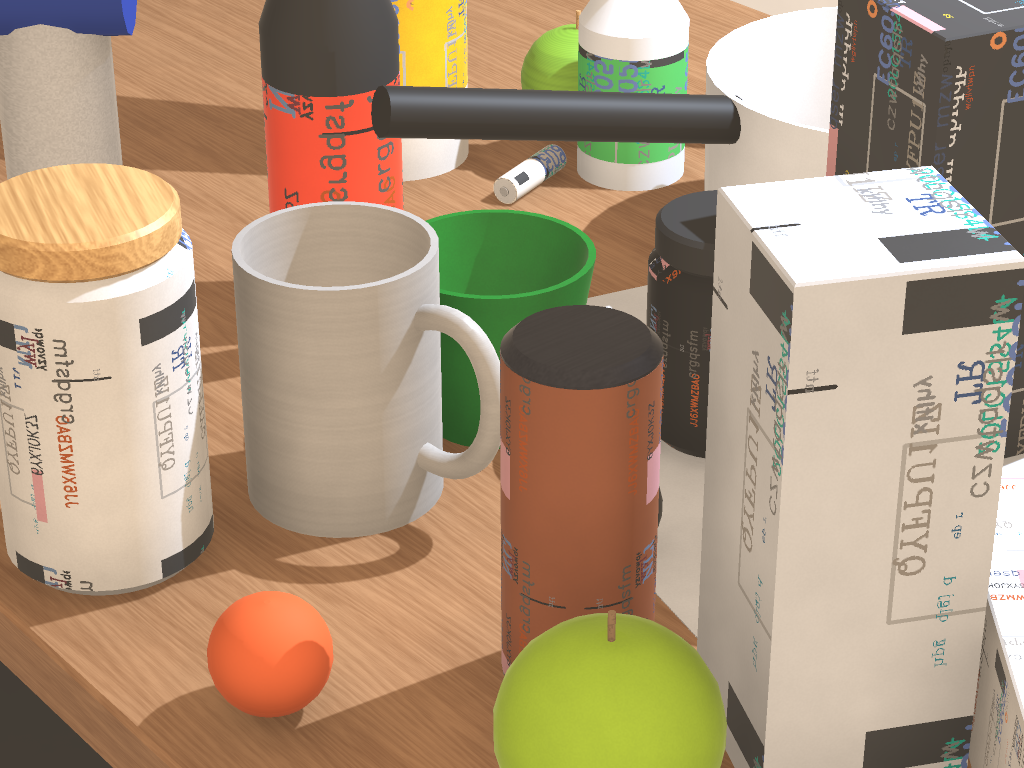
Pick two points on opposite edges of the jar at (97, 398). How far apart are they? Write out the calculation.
Actual size ~ 15.7 cm
Edges: (80, 164), (113, 594)
Size in the image = sqrt((113 - 80)**2 + (594 - 164)**2) = 431 px
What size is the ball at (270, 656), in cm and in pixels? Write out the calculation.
Actual size ~ 4.2 cm
Edges: (270, 591), (270, 716)
Size in the image = 716 - 591 = 125 px
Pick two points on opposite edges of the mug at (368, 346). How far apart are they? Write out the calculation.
Actual size ~ 12.9 cm
Edges: (358, 202), (381, 532)
Size in the image = sqrt((381 - 358)**2 + (532 - 202)**2) = 331 px
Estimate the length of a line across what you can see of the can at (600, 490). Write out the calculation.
Actual size ~ 5.2 cm
Edges: (501, 490), (658, 490)
Size in the image = 658 - 501 = 157 px
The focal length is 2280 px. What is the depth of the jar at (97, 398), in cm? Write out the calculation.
Distance = focal length * actual size / size in the image = 2280 * 15.7 / 431 = 83.1 cm
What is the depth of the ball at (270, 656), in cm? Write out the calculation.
Distance = focal length * actual size / size in the image = 2280 * 4.2 / 125 = 76.6 cm
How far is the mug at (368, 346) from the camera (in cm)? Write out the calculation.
Distance = focal length * actual size / size in the image = 2280 * 12.9 / 331 = 88.9 cm
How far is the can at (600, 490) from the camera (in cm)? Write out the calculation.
Distance = focal length * actual size / size in the image = 2280 * 5.2 / 157 = 75.5 cm
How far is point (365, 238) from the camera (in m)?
0.90
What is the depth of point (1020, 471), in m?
0.92
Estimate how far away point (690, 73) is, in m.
1.31
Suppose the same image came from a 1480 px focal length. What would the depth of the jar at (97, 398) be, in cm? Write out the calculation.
Distance = focal length * actual size / size in the image = 1480 * 15.7 / 431 = 53.9 cm
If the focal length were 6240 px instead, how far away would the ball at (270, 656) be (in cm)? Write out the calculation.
Distance = focal length * actual size / size in the image = 6240 * 4.2 / 125 = 209.7 cm
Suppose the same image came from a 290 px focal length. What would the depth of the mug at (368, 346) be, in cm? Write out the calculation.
Distance = focal length * actual size / size in the image = 290 * 12.9 / 331 = 11.3 cm
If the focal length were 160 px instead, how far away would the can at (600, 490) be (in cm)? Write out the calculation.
Distance = focal length * actual size / size in the image = 160 * 5.2 / 157 = 5.3 cm
